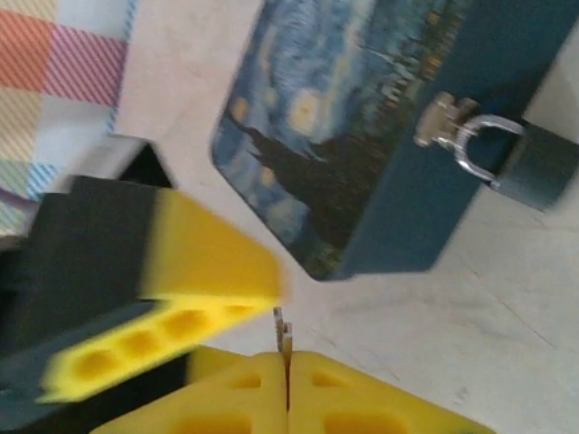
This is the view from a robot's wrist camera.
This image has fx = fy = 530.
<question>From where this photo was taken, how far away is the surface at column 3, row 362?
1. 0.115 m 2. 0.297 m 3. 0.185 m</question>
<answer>1.</answer>
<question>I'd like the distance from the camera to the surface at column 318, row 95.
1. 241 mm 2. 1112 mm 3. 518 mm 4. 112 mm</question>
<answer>1.</answer>
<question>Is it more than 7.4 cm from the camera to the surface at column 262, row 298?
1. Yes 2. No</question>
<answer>1.</answer>
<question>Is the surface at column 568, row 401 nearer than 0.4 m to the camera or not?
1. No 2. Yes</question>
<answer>2.</answer>
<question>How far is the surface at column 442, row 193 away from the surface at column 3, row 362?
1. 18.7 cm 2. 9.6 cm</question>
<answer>1.</answer>
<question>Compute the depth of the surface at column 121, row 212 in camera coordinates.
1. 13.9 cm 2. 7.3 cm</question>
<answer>1.</answer>
